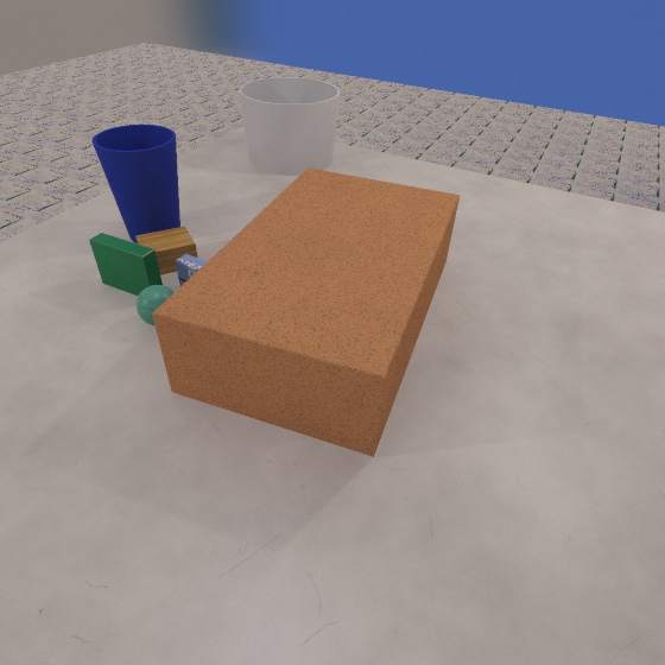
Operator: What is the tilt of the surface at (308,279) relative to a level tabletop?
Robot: Roughly 0 degrees
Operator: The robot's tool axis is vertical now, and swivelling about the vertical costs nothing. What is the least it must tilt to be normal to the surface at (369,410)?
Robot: Roughly 90 degrees
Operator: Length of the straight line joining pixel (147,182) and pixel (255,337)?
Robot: Roughly 9.7 inches
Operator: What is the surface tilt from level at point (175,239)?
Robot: Roughly 0 degrees
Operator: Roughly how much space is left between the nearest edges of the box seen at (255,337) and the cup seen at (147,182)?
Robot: Roughly 4.3 inches
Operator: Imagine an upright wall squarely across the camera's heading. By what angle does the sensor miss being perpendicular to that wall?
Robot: Roughly 50 degrees
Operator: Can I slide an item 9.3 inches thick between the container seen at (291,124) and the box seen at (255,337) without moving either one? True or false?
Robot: False
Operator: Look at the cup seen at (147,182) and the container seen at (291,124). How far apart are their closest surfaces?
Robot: Roughly 5.9 inches
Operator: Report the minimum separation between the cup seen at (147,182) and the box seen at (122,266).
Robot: Roughly 2.0 inches
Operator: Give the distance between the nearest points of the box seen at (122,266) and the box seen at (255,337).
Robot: Roughly 2.9 inches
